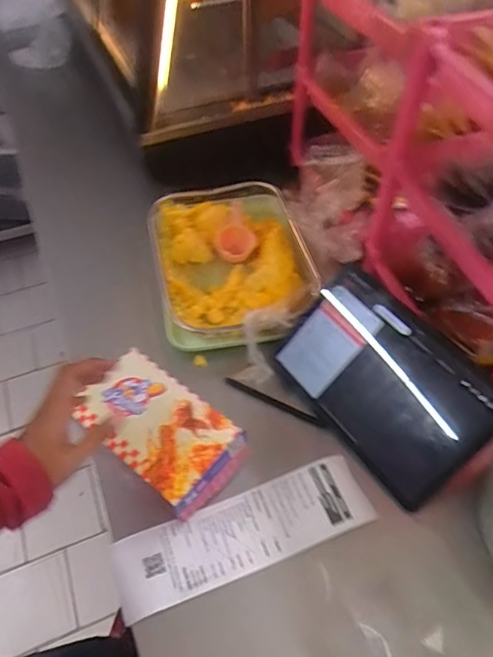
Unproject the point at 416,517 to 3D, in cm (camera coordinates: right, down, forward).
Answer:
(18.8, 20.9, 54.4)

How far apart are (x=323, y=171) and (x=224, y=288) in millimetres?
275

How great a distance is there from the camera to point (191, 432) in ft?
1.73

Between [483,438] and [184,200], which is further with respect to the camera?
[184,200]

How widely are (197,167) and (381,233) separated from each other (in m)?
0.43

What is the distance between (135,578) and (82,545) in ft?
3.33

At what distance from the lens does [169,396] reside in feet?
1.83

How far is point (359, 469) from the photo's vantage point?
56.5cm

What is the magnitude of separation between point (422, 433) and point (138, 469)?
0.996 ft

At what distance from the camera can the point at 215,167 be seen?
3.275ft

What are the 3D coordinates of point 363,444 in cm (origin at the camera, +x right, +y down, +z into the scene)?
(13.6, 13.5, 56.8)

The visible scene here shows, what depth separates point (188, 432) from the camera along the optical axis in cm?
52.6

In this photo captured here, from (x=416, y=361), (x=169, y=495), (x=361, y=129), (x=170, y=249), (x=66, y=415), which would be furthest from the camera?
(x=170, y=249)

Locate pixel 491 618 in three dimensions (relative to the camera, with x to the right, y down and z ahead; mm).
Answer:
(237, 281, 475)

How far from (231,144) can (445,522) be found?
29.07 inches

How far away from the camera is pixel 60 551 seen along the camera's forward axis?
1.37 metres

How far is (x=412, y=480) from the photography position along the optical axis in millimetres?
531

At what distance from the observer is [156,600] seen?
0.48m

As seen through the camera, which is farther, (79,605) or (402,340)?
(79,605)

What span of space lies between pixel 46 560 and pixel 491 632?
1.25 m

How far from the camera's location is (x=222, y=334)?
0.66 metres

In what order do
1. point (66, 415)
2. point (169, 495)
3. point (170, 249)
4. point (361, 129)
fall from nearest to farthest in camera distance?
point (66, 415) → point (169, 495) → point (361, 129) → point (170, 249)

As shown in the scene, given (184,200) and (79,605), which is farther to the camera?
(79,605)
